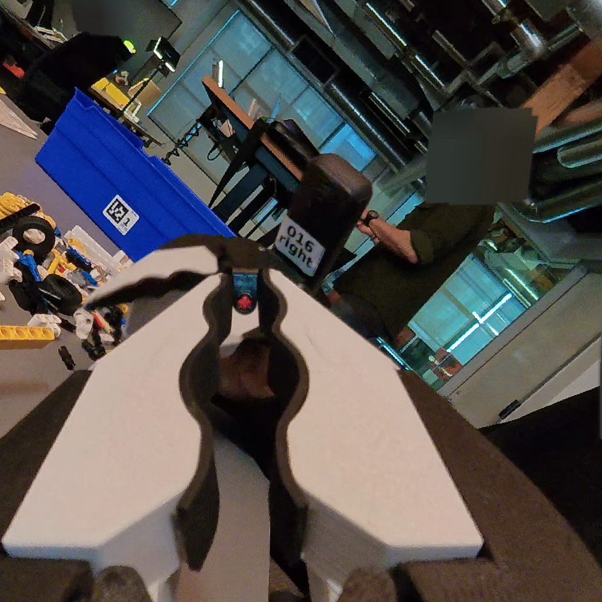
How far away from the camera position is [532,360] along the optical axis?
3.63 m

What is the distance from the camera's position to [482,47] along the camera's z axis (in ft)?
14.08

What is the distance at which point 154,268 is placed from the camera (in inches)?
10.65

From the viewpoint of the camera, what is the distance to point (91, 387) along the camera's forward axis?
0.282ft

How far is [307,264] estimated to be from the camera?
0.35 metres

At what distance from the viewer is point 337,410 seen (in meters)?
0.09

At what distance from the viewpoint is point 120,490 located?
0.07 m

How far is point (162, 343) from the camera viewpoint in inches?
3.89

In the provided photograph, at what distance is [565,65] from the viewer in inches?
118.88

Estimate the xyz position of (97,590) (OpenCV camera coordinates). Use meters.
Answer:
(-0.025, 0.036, 0.056)
